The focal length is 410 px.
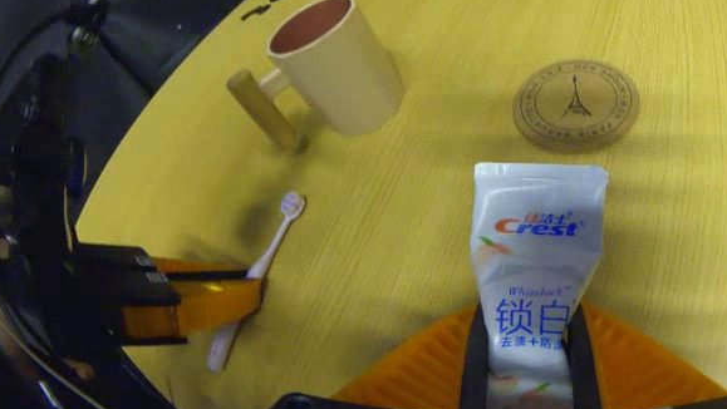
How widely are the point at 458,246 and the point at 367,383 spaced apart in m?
0.159

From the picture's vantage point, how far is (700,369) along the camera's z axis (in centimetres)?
14.2

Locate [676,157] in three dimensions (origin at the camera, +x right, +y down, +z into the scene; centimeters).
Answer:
(19.3, -2.8, 19.6)

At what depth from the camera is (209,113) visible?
51.6 centimetres

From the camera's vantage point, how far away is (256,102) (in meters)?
0.300

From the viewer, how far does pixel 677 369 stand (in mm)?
82

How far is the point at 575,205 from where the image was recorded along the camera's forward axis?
128mm

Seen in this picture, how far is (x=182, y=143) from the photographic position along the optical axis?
0.514 metres

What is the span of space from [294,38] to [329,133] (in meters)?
0.103

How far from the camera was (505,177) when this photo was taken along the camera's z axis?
141mm

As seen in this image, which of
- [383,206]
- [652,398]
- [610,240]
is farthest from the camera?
[383,206]

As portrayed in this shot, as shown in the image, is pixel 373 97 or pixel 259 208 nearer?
pixel 373 97

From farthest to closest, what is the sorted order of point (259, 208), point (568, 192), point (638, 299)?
point (259, 208), point (638, 299), point (568, 192)

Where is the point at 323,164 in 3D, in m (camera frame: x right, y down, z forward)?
(-0.035, -0.037, 0.351)

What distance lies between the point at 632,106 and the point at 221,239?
37.6cm

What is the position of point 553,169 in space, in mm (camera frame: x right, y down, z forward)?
(68, -13, 134)

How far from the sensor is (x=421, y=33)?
0.385 meters

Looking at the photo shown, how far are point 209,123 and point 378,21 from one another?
0.862ft

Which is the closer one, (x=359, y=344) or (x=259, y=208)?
(x=359, y=344)

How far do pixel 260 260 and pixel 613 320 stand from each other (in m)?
0.270

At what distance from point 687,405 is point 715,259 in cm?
15.9

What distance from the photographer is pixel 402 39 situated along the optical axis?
39.4cm

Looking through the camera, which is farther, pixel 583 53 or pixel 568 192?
pixel 583 53
